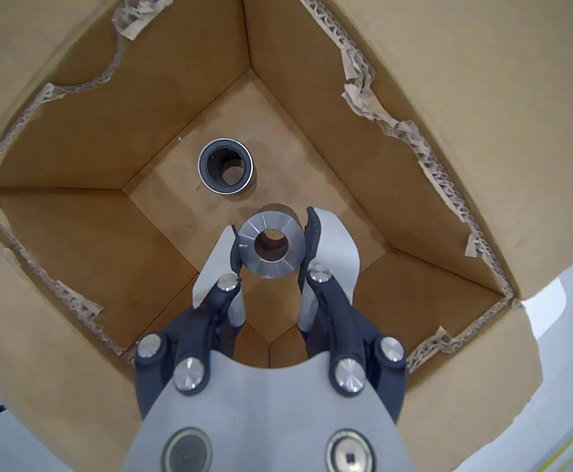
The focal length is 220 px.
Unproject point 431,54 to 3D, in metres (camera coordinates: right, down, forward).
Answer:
(0.079, -0.090, 0.100)

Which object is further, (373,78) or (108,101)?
(108,101)

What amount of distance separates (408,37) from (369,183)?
0.401 ft

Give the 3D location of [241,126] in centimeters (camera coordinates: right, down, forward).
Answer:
(-4.5, -12.2, 25.3)

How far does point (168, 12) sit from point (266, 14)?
0.07 metres

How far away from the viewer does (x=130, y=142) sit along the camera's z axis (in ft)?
0.66

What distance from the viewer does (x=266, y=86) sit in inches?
9.69

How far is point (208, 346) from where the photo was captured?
66 millimetres

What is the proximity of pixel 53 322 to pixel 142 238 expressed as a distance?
11.9 centimetres

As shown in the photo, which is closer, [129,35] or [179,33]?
[129,35]

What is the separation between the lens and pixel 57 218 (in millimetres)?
157

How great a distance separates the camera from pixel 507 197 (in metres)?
0.11

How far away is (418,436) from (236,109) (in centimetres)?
35.9

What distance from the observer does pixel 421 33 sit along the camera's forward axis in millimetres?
98

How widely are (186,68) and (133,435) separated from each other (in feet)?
0.94

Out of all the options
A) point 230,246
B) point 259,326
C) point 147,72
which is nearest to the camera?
point 230,246

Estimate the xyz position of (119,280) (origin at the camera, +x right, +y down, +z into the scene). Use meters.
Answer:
(-0.130, 0.043, 0.170)

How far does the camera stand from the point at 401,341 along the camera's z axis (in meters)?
0.17

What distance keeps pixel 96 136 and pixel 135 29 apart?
0.301 feet

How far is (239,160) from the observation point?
0.25 m

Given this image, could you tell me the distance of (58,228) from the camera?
153 millimetres

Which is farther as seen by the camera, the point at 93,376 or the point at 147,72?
the point at 147,72

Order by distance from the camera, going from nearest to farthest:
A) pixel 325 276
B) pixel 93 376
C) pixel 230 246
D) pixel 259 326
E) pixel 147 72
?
pixel 325 276, pixel 230 246, pixel 93 376, pixel 147 72, pixel 259 326
